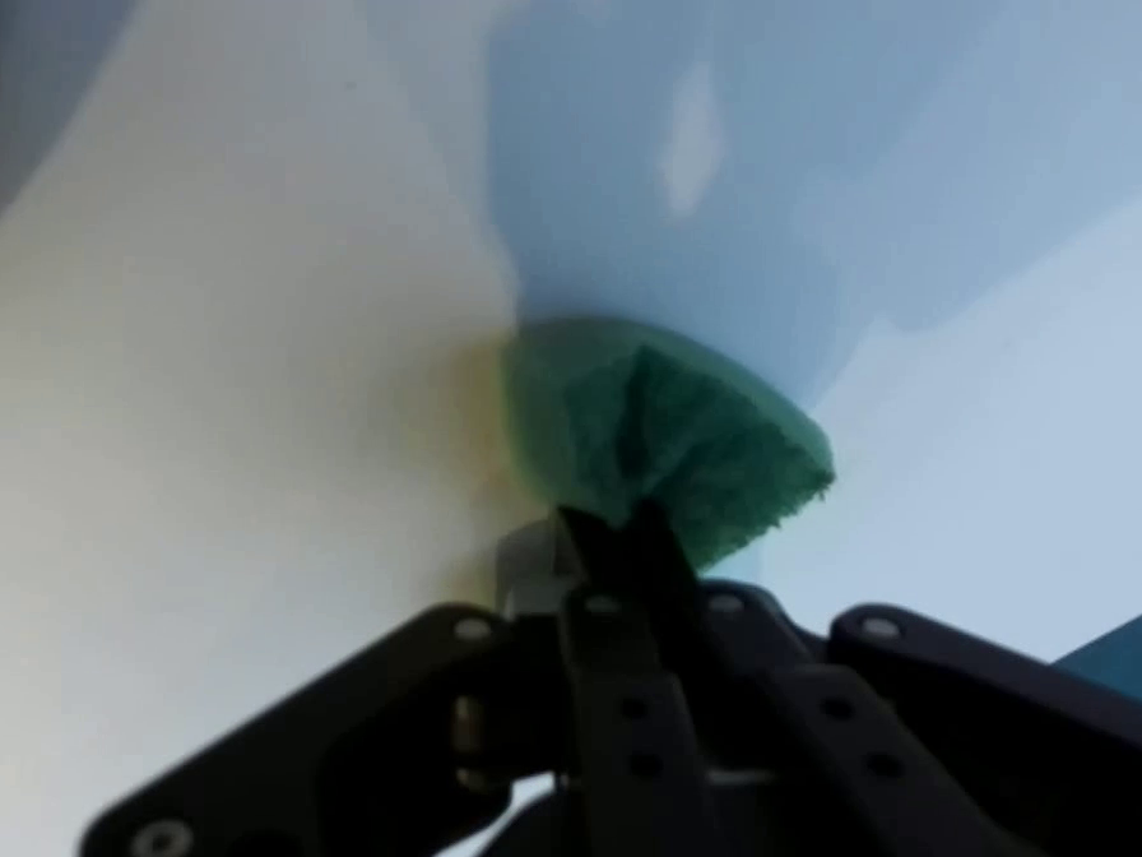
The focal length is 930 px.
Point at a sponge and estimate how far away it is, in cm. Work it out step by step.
Location: (723, 446)
Edge pixels: (503, 369), (806, 503)
Apparent size = √((806 − 503)² + (503 − 369)²) = 331 px
Actual size ≈ 5.8 cm
Distance from the camera = focal length × actual size / apparent size = 930 × 5.8 / 331 = 16.3 cm
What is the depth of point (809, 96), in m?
0.15
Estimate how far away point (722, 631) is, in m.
0.12
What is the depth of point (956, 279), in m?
0.17
